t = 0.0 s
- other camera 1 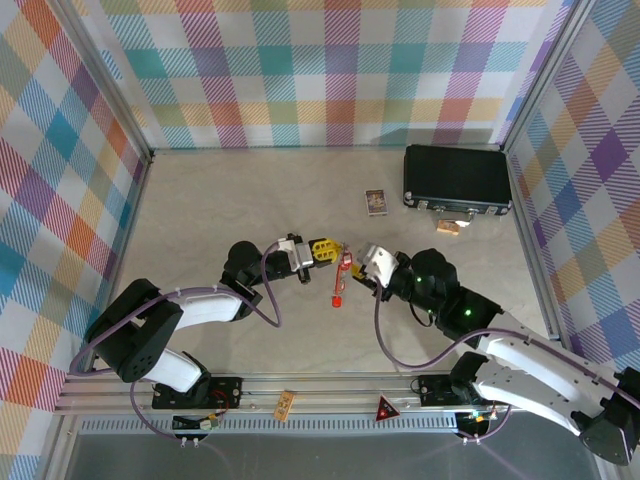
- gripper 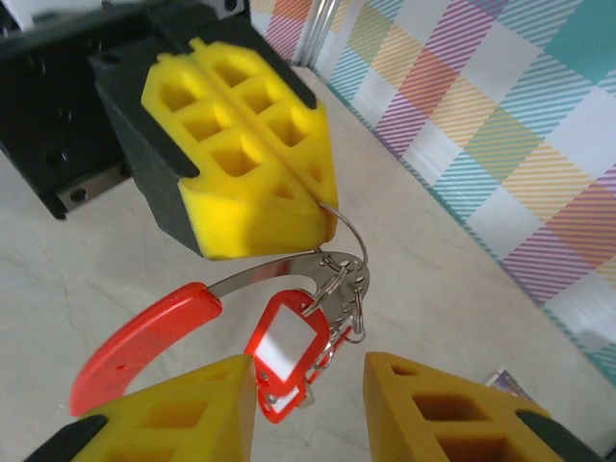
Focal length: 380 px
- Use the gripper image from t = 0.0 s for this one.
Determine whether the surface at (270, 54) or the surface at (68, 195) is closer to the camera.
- the surface at (270, 54)
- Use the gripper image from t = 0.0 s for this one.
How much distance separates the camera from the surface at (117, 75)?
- roughly 3.8 inches
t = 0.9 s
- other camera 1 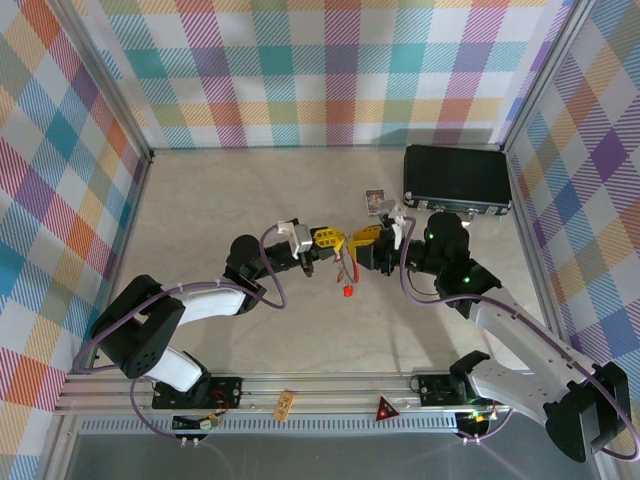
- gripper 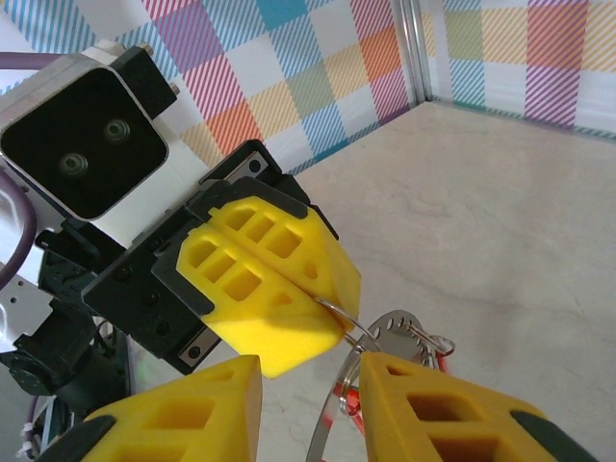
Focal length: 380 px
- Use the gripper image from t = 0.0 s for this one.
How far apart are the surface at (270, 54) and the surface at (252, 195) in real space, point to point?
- roughly 1.9 inches
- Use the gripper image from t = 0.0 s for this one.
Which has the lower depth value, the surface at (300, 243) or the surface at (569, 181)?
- the surface at (300, 243)
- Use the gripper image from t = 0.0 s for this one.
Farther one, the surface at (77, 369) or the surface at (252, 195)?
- the surface at (77, 369)
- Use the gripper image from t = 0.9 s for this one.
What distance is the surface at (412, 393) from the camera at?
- roughly 2.8 inches
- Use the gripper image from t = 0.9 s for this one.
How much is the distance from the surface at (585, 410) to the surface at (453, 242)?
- roughly 8.9 inches
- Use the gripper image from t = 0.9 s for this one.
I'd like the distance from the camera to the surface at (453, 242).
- roughly 18.9 inches
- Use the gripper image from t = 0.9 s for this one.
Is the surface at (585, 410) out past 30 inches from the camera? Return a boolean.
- false
